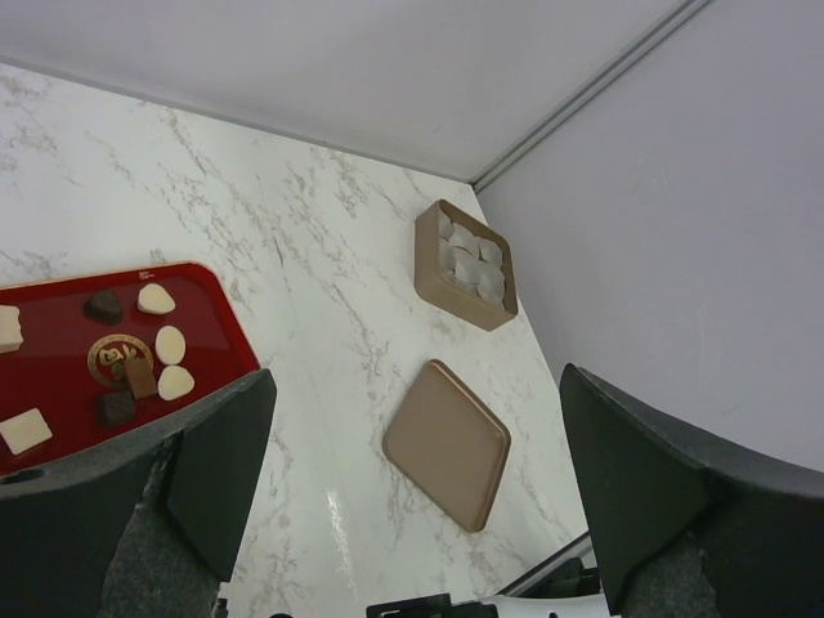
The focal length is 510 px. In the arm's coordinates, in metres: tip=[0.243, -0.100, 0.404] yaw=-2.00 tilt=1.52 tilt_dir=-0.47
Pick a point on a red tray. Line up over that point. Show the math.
Red tray: pixel (67, 363)
Where the gripper would land: (115, 561)
Gap right in the picture ≈ -0.088 m
Gap up in the picture ≈ 0.150 m
Picture right, in the arm's axes = (cos(yaw), sin(yaw)) = (cos(-2.00), sin(-2.00)) = (-0.416, -0.909)
Picture up, in the arm's axes = (-sin(yaw), cos(yaw)) = (0.909, -0.416)
Move = gap right · picture right + gap up · picture up = -0.088 · (-0.416, -0.909) + 0.150 · (0.909, -0.416) = (0.173, 0.018) m
New position = tip + move = (0.243, -0.100) + (0.173, 0.018) = (0.416, -0.082) m
Distance to move = √(0.173² + 0.018²) = 0.174 m
Lined up already (within 0.02 m)? 0.174 ≥ 0.02, so no
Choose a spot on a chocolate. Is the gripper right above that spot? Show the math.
Chocolate: pixel (101, 308)
Where the gripper would land: (115, 561)
Gap right in the picture ≈ -0.082 m
Gap up in the picture ≈ 0.205 m
Picture right, in the arm's axes = (cos(yaw), sin(yaw)) = (cos(-2.00), sin(-2.00)) = (-0.416, -0.909)
Picture up, in the arm's axes = (-sin(yaw), cos(yaw)) = (0.909, -0.416)
Move = gap right · picture right + gap up · picture up = -0.082 · (-0.416, -0.909) + 0.205 · (0.909, -0.416) = (0.220, -0.011) m
New position = tip + move = (0.243, -0.100) + (0.220, -0.011) = (0.463, -0.111) m
Distance to move = √(0.220² + (-0.011)²) = 0.220 m
Lined up (within 0.02 m)? 0.220 ≥ 0.02, so no
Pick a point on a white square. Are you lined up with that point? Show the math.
White square: pixel (27, 430)
Where the gripper would land: (115, 561)
Gap right in the picture ≈ -0.093 m
Gap up in the picture ≈ 0.081 m
Picture right, in the arm's axes = (cos(yaw), sin(yaw)) = (cos(-2.00), sin(-2.00)) = (-0.416, -0.909)
Picture up, in the arm's axes = (-sin(yaw), cos(yaw)) = (0.909, -0.416)
Move = gap right · picture right + gap up · picture up = -0.093 · (-0.416, -0.909) + 0.081 · (0.909, -0.416) = (0.112, 0.051) m
New position = tip + move = (0.243, -0.100) + (0.112, 0.051) = (0.355, -0.049) m
Distance to move = √(0.112² + 0.051²) = 0.123 m
Lined up (within 0.02 m)? 0.123 ≥ 0.02, so no
